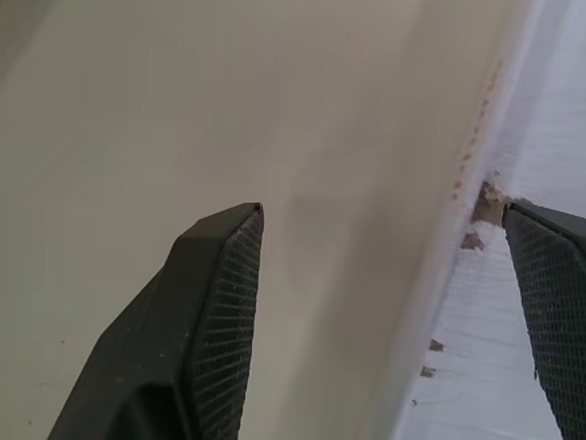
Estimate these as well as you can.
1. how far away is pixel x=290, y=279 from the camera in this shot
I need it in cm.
12 cm
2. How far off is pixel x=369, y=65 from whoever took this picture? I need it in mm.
120 mm
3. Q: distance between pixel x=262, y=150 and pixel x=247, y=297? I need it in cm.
4 cm
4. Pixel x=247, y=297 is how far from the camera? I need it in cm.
9 cm
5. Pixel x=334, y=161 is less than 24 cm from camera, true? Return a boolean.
True
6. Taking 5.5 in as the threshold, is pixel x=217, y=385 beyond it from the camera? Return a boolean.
False
